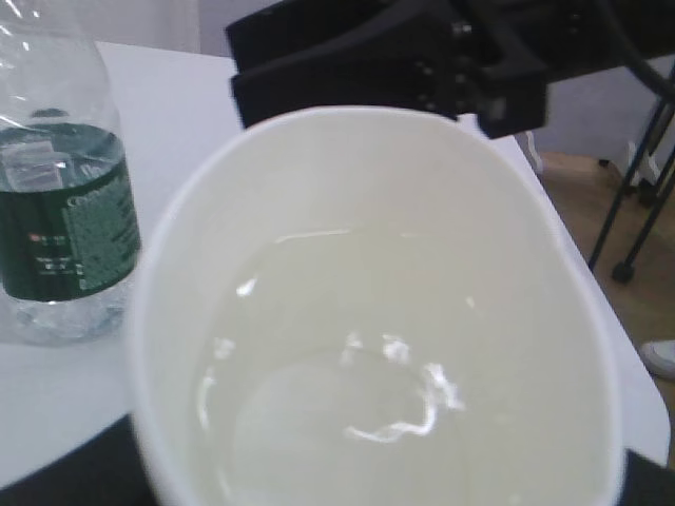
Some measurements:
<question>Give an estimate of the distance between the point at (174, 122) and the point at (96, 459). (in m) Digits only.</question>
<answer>0.359</answer>
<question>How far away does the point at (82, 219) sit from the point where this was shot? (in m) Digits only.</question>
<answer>0.187</answer>
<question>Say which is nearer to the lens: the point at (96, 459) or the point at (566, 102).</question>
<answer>point at (96, 459)</answer>
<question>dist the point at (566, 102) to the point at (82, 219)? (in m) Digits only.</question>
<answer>1.880</answer>
